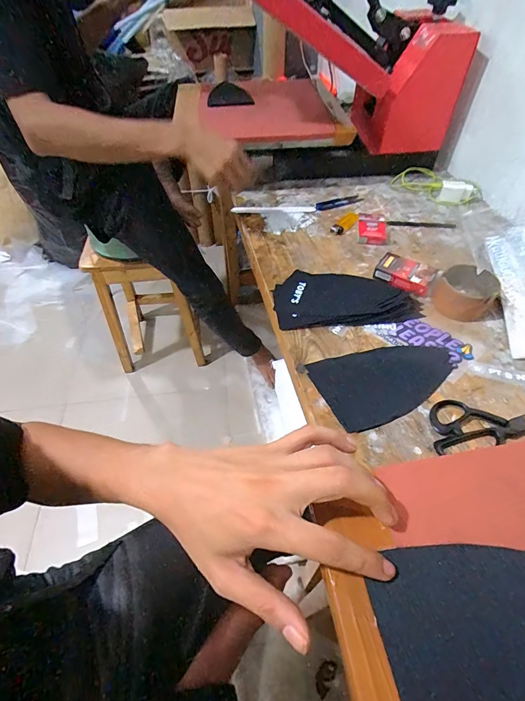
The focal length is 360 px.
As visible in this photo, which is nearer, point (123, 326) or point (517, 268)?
point (517, 268)

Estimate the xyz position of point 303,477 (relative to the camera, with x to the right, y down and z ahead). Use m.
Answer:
(0.027, 0.084, 0.235)

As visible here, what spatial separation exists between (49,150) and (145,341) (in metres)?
0.87

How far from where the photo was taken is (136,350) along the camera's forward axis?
145.9cm

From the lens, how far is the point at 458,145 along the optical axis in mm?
797

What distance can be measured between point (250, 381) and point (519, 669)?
3.752ft

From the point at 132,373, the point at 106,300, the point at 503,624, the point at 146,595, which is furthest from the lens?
the point at 132,373

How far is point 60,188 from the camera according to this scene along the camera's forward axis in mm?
1609

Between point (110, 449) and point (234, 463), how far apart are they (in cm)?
13.5

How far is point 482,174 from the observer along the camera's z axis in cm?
73.8

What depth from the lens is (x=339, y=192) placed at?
0.80m

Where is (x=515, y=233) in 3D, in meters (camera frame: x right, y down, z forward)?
(0.461, -0.212, 0.652)

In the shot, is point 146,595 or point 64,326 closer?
point 146,595

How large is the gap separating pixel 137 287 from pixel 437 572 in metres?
1.44

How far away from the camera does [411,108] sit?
2.394 ft

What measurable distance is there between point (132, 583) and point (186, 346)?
107.9cm

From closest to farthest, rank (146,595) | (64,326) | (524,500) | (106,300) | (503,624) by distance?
1. (503,624)
2. (524,500)
3. (146,595)
4. (106,300)
5. (64,326)

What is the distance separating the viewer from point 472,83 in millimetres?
715

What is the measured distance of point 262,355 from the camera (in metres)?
1.31

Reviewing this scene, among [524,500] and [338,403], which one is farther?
[338,403]

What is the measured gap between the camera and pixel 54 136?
68.2 cm

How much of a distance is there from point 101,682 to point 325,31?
112.3 centimetres

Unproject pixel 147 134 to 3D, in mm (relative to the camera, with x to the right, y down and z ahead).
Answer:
(-213, -399, 662)
